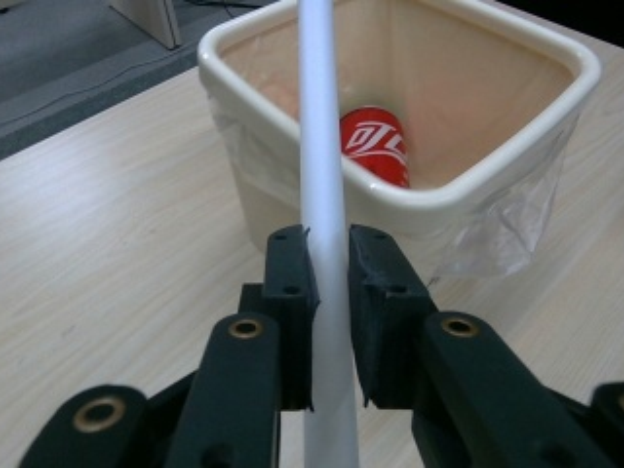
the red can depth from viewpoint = 0.295 m.
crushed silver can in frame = No.
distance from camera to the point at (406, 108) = 0.321 m.
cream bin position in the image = (507, 158)
